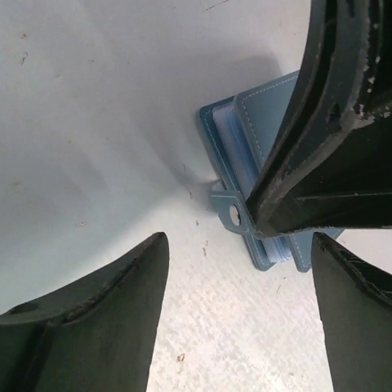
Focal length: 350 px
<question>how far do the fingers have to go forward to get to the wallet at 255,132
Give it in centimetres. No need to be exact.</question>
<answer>About 6 cm</answer>
